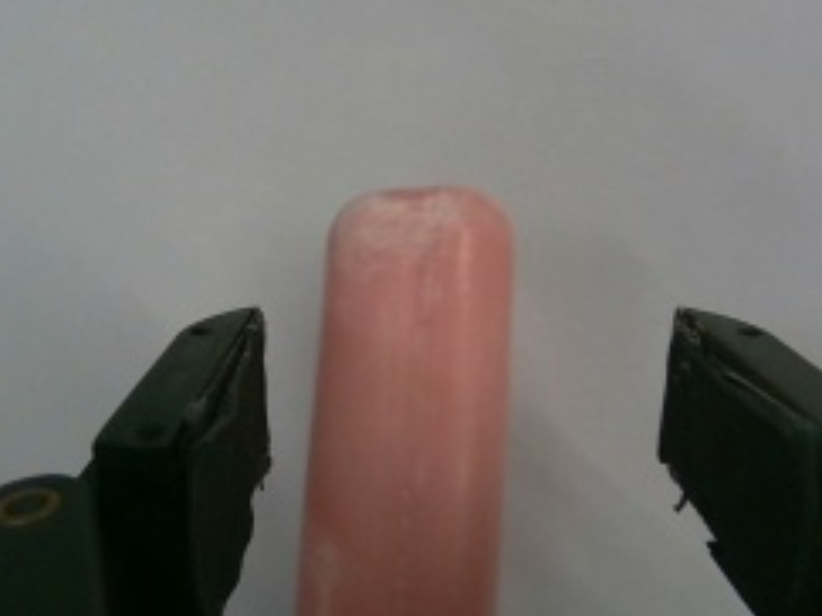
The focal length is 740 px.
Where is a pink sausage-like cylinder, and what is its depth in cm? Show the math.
Location: (407, 424)
Edges: (314, 443), (503, 455)
Apparent size = √((503 − 314)² + (455 − 443)²) = 189 px
True size ≈ 2.9 cm
Depth = focal length × true size / apparent size = 740 × 2.9 / 189 = 11.4 cm
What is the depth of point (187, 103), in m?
0.179
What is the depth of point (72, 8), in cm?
18.6
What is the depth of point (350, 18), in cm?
18.1
